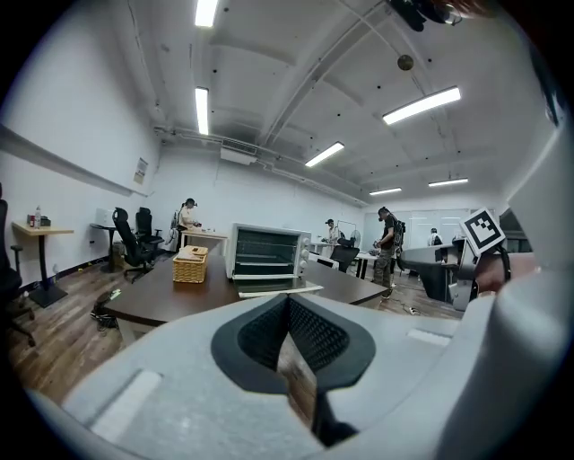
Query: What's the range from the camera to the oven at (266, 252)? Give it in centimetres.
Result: 90 centimetres
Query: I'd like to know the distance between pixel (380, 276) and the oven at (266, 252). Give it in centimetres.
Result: 221 centimetres
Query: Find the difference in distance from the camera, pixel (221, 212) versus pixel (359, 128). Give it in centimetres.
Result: 95 centimetres
